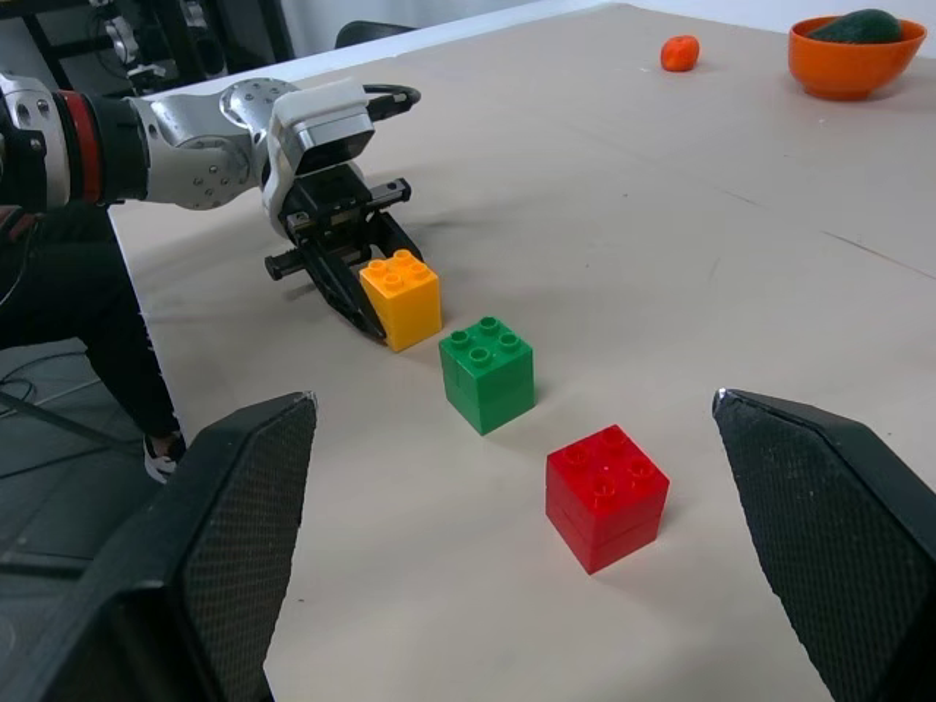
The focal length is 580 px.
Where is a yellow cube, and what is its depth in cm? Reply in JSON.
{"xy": [401, 285], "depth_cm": 29.1}
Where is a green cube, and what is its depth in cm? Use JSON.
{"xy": [486, 359], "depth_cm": 24.1}
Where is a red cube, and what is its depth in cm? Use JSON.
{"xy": [606, 490], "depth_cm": 19.1}
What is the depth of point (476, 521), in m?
0.225
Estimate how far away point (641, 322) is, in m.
0.310
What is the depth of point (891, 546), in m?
0.061
